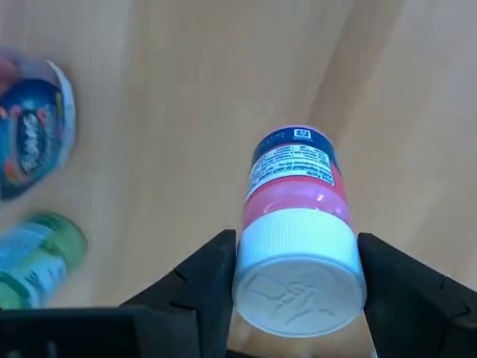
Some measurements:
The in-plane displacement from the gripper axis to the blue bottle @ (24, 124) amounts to 12 cm left and 3 cm up.
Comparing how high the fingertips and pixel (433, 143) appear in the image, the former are lower.
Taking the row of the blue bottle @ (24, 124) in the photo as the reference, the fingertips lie below it.
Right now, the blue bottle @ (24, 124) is 14 cm from the gripper tips.
